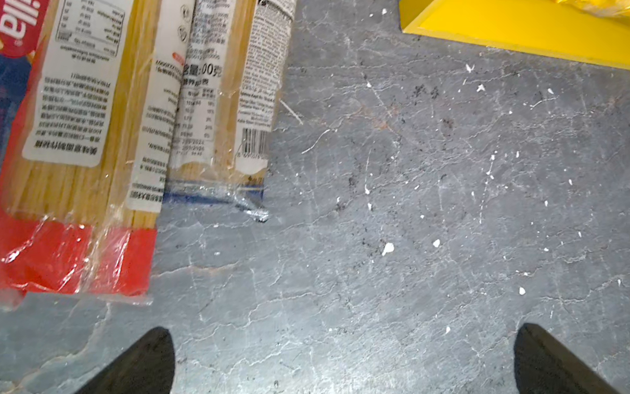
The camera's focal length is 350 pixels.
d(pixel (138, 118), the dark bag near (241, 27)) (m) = 0.093
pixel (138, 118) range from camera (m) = 0.221
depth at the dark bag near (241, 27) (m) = 0.250
